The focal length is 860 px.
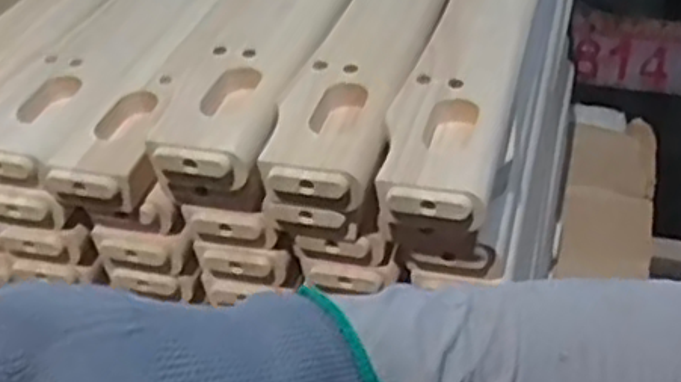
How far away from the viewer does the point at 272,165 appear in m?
0.521

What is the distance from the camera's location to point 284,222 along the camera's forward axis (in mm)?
555

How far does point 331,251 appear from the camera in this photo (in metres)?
0.562

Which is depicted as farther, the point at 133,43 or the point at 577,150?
the point at 577,150

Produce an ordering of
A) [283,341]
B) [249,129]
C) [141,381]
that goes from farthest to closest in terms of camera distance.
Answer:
1. [249,129]
2. [283,341]
3. [141,381]

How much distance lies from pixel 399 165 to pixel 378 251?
0.271ft

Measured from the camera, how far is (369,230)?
21.53 inches

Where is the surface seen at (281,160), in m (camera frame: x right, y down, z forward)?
(-0.035, -0.018, 0.521)

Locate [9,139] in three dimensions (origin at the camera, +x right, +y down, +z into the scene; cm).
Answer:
(-22.6, -3.6, 62.1)

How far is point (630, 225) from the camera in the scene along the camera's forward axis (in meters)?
0.977

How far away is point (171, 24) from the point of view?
719 millimetres

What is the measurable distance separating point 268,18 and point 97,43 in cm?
14.9

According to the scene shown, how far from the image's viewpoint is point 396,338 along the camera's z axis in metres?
0.254

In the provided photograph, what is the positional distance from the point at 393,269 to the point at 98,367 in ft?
1.205

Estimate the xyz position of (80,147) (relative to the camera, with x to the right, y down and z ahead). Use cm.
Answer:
(-17.3, -3.0, 60.0)

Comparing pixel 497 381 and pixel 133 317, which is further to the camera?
pixel 497 381

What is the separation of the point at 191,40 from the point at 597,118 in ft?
2.073

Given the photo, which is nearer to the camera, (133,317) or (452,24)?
(133,317)

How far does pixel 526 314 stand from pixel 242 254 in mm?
333

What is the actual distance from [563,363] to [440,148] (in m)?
0.263

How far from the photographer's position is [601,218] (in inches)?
38.73

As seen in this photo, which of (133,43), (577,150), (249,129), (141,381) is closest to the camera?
(141,381)

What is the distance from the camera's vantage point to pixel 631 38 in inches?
42.00
